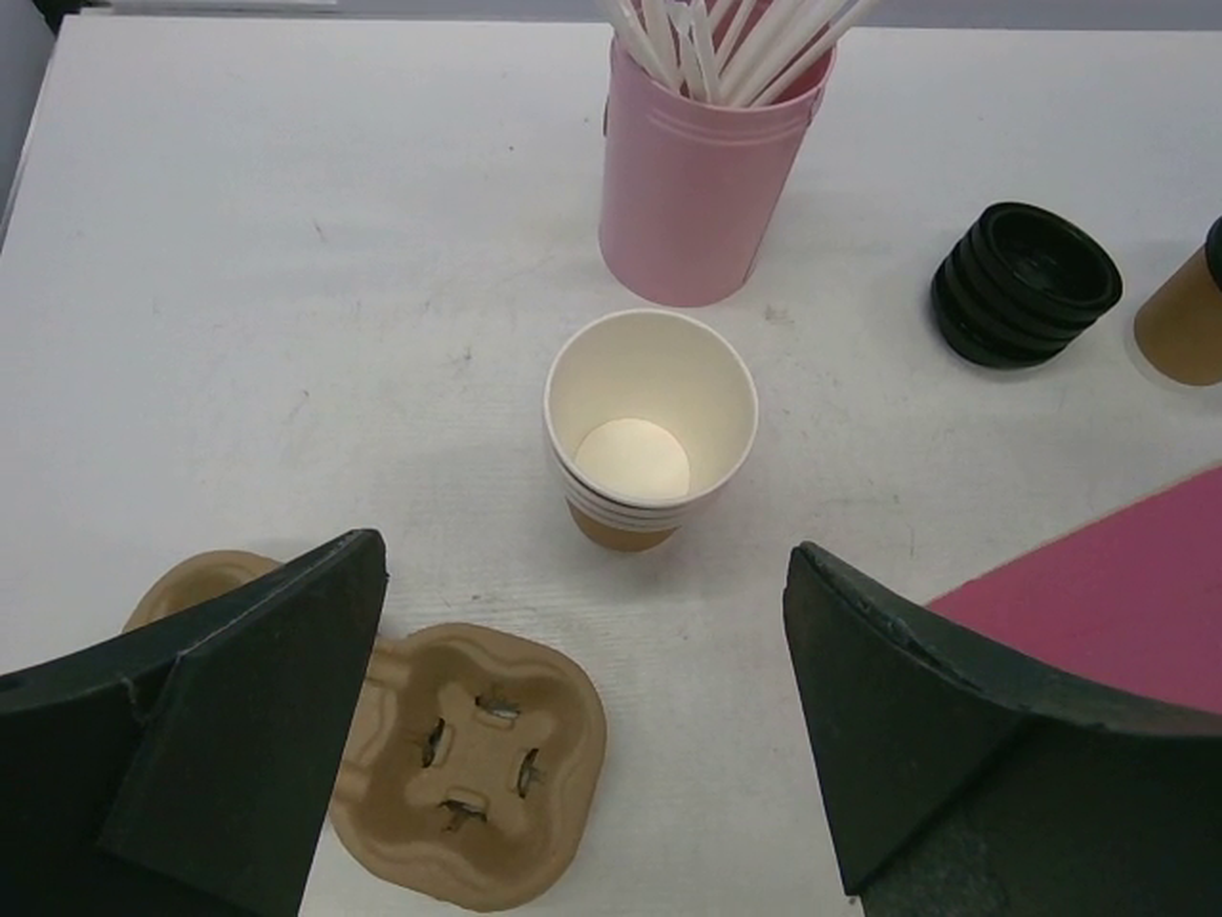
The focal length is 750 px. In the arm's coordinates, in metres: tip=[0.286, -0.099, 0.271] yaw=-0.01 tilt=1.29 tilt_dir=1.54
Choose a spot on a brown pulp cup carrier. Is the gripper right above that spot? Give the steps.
Brown pulp cup carrier: at (478, 736)
Where the gripper would land: (567, 680)
Offset right in the picture ≈ -0.040 m
Offset up in the picture ≈ -0.020 m
Picture right, in the arm's axes = (cos(yaw), sin(yaw)) = (cos(-0.01), sin(-0.01)) = (1.000, -0.010)
Picture up, in the arm's axes = (-sin(yaw), cos(yaw)) = (0.010, 1.000)
Move = offset right × picture right + offset up × picture up = -0.040 × (1.000, -0.010) + (-0.020) × (0.010, 1.000) = (-0.040, -0.020) m
New position = tip + move = (0.286, -0.099) + (-0.040, -0.020) = (0.246, -0.119) m
Distance to move = √((-0.040)² + (-0.020)²) = 0.045 m
Lined up (within 0.02 m)? 0.045 ≥ 0.02, so no
